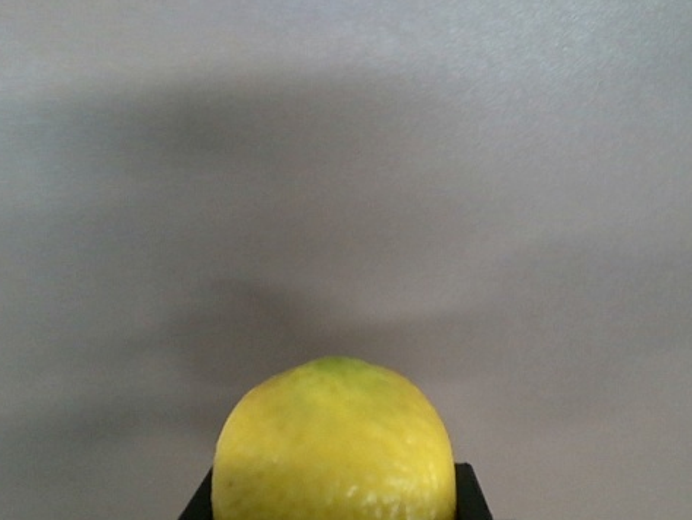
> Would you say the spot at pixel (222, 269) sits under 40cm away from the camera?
yes
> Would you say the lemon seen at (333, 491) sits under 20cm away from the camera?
yes
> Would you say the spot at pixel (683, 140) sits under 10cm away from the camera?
no
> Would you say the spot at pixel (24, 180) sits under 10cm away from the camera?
no
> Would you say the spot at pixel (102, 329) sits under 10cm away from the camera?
no
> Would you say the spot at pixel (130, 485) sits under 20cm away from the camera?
no
